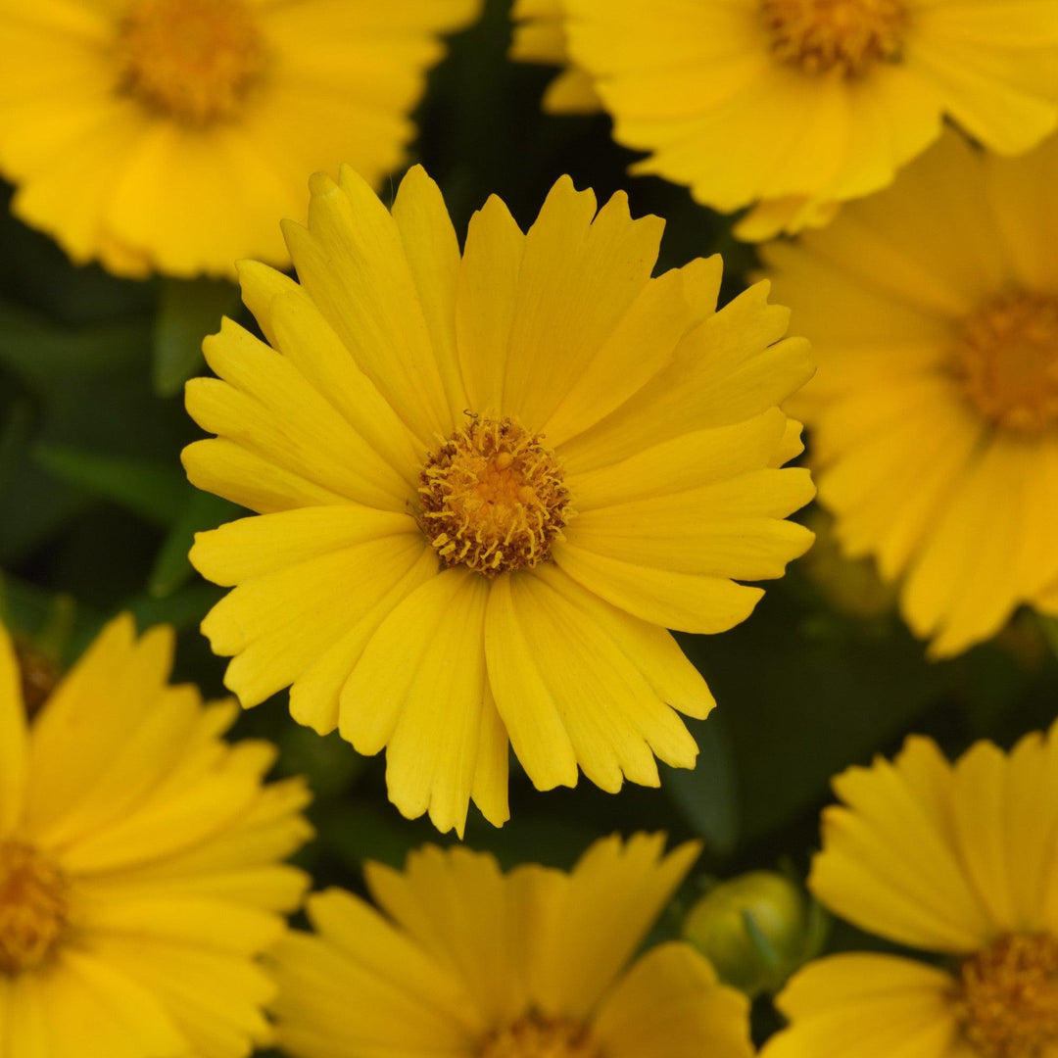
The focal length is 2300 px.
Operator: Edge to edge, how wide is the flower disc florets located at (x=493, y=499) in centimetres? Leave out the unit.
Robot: 1.2
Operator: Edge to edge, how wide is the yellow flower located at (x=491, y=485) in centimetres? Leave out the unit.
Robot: 5.0
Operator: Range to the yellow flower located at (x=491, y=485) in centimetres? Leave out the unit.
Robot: 18.3
